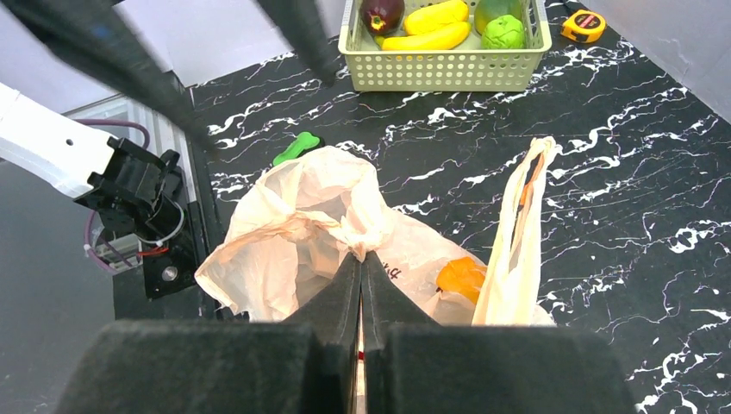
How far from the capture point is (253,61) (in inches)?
26.61

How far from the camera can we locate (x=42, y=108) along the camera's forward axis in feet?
1.136

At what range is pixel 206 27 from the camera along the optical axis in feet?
2.039

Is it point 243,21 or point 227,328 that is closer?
point 227,328

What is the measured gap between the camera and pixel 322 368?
46mm

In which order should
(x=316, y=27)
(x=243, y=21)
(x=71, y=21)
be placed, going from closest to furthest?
(x=71, y=21), (x=316, y=27), (x=243, y=21)

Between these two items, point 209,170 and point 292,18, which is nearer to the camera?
point 292,18

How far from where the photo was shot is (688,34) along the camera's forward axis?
20.64 inches

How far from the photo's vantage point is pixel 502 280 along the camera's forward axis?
0.258m

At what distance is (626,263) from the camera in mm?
435

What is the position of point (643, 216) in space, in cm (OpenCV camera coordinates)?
(34.6, 0.6, 46.1)

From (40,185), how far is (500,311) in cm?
69.3

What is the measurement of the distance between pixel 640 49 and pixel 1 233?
1020 millimetres

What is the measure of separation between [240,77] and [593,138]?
1.886 feet

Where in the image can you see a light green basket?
(448, 69)

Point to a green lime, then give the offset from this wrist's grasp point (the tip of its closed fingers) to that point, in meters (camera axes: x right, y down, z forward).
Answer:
(502, 32), offset (0.206, -0.285, 0.404)

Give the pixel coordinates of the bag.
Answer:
[284,233]

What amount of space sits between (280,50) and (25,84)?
41.2 cm

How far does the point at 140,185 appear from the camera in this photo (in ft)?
1.339

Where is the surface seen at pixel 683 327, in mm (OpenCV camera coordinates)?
(340, 125, 396)

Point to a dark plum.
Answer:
(382, 13)
